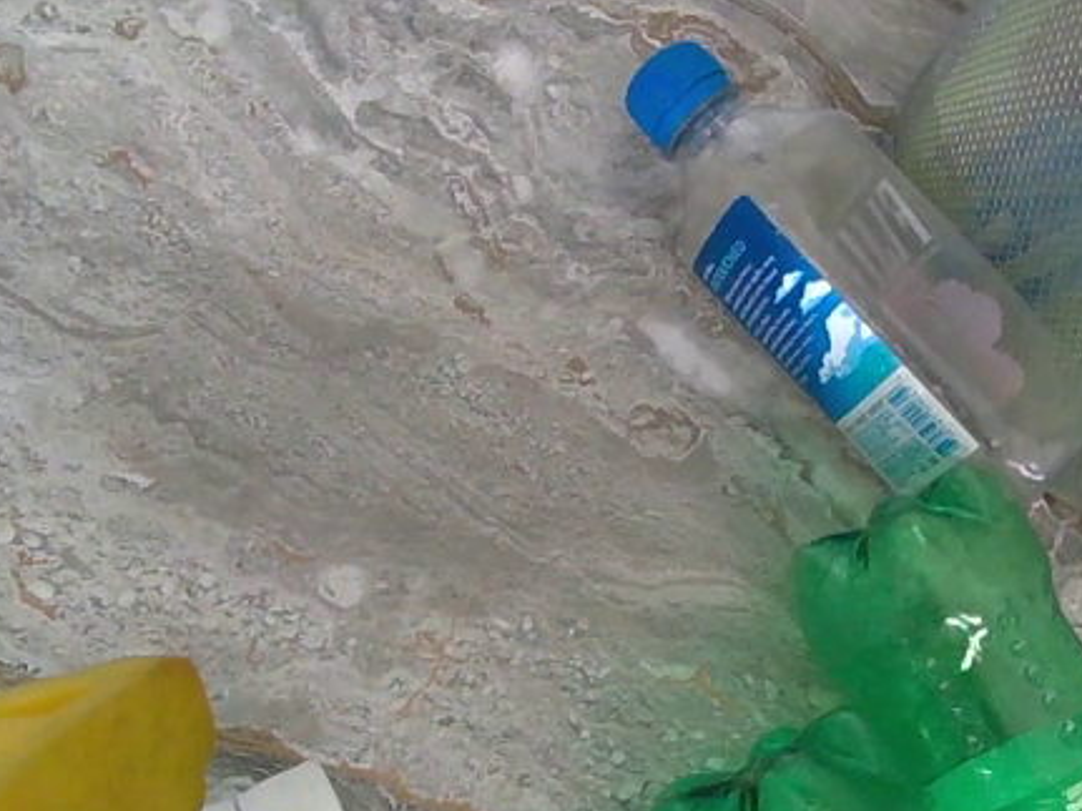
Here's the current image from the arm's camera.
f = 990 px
Which item needs a wide doorway for the arm to carry it through, the blue cap at (679, 79) or the blue-capped bottle at (807, 234)? The blue-capped bottle.
Suppose a camera move to centre the blue-capped bottle at (807, 234) is too small. Which side of centre will the blue-capped bottle at (807, 234) still be on, right or left? Right.
After turning this image 90 degrees to the right, is the blue-capped bottle at (807, 234) in the bottom or top half? Bottom.
In a largest-first ranking, would it be wrong to place the blue cap at (679, 79) ahead of the blue-capped bottle at (807, 234)? Yes.
